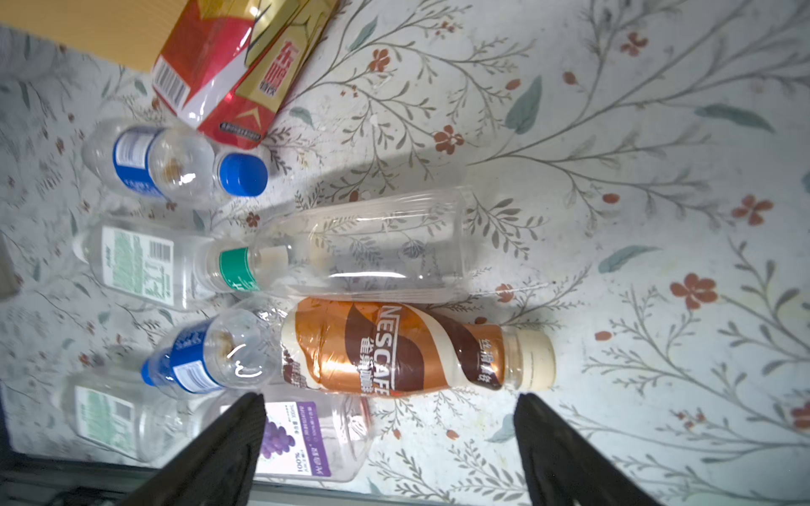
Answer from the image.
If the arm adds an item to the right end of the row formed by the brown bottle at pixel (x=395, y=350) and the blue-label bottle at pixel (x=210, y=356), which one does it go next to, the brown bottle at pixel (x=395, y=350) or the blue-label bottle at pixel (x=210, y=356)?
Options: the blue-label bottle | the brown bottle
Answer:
the brown bottle
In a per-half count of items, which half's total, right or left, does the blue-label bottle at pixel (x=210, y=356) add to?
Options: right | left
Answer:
left
